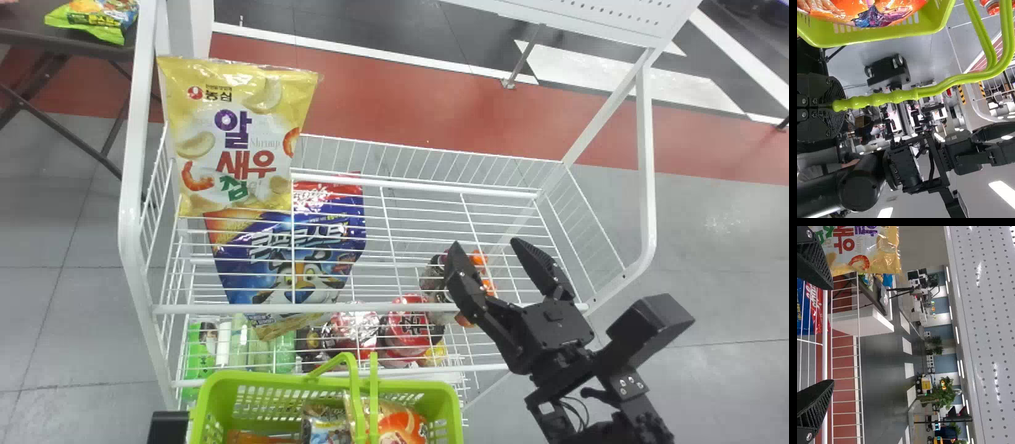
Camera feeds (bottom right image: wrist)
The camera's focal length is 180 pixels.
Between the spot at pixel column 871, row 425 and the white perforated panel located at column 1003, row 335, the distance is 3.1 m.
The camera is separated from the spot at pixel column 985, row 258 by 0.4 m.
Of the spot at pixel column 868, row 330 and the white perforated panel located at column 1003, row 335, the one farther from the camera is the spot at pixel column 868, row 330.
